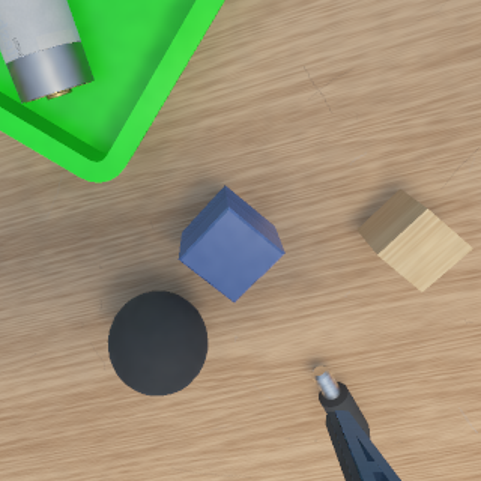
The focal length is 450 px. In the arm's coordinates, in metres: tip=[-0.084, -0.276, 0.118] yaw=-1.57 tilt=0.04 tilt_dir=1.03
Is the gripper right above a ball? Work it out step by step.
Ball: pixel (158, 343)
Spot straight below the gripper: (162, 365)
Error right in the image ≈ -0.001 m
Error up in the image ≈ 0.007 m
Image right, in the arm's axes = (cos(yaw), sin(yaw)) = (cos(-1.57), sin(-1.57)) = (0.001, -1.000)
Image up, in the arm's axes = (-sin(yaw), cos(yaw)) = (1.000, 0.001)
Move = error right × image right + error up × image up = -0.001 × (0.001, -1.000) + 0.007 × (1.000, 0.001) = (0.007, 0.001) m
New position = tip + move = (-0.084, -0.276) + (0.007, 0.001) = (-0.077, -0.275) m
Length of the move = √(0.007² + 0.001²) = 0.007 m
Lined up (within 0.02 m)? 0.007 < 0.02, so yes
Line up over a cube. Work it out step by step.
Cube: pixel (230, 244)
Spot straight below the gripper: (162, 365)
Error right in the image ≈ 0.024 m
Error up in the image ≈ 0.042 m
Image right, in the arm's axes = (cos(yaw), sin(yaw)) = (cos(-1.57), sin(-1.57)) = (0.001, -1.000)
Image up, in the arm's axes = (-sin(yaw), cos(yaw)) = (1.000, 0.001)
Move = error right × image right + error up × image up = 0.024 × (0.001, -1.000) + 0.042 × (1.000, 0.001) = (0.042, -0.024) m
New position = tip + move = (-0.084, -0.276) + (0.042, -0.024) = (-0.042, -0.300) m
Length of the move = √(0.042² + (-0.024)²) = 0.048 m
Lined up before the move (within 0.02 m)? 0.048 ≥ 0.02, so no
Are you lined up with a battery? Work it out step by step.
Battery: pixel (26, 8)
Spot straight below the gripper: (162, 365)
Error right in the image ≈ -0.040 m
Error up in the image ≈ 0.119 m
Image right, in the arm's axes = (cos(yaw), sin(yaw)) = (cos(-1.57), sin(-1.57)) = (0.001, -1.000)
Image up, in the arm's axes = (-sin(yaw), cos(yaw)) = (1.000, 0.001)
Move = error right × image right + error up × image up = -0.040 × (0.001, -1.000) + 0.119 × (1.000, 0.001) = (0.119, 0.040) m
New position = tip + move = (-0.084, -0.276) + (0.119, 0.040) = (0.035, -0.236) m
Length of the move = √(0.119² + 0.040²) = 0.126 m
Lined up (within 0.02 m)? 0.126 ≥ 0.02, so no
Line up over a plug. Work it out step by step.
Plug: pixel (337, 396)
Spot straight below the gripper: (162, 365)
Error right in the image ≈ 0.073 m
Error up in the image ≈ -0.036 m
Image right, in the arm's axes = (cos(yaw), sin(yaw)) = (cos(-1.57), sin(-1.57)) = (0.001, -1.000)
Image up, in the arm's axes = (-sin(yaw), cos(yaw)) = (1.000, 0.001)
Move = error right × image right + error up × image up = 0.073 × (0.001, -1.000) + (-0.036) × (1.000, 0.001) = (-0.036, -0.073) m
New position = tip + move = (-0.084, -0.276) + (-0.036, -0.073) = (-0.120, -0.349) m
Length of the move = √((-0.036)² + (-0.073)²) = 0.081 m
Lined up before the move (within 0.02 m)? 0.081 ≥ 0.02, so no
